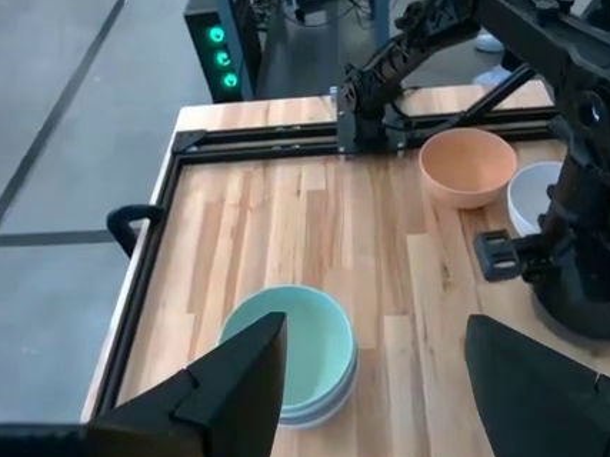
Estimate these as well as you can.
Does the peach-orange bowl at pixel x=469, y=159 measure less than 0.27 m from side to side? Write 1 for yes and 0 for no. 1
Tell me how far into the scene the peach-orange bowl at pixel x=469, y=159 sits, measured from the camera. Approx. 0.781 m.
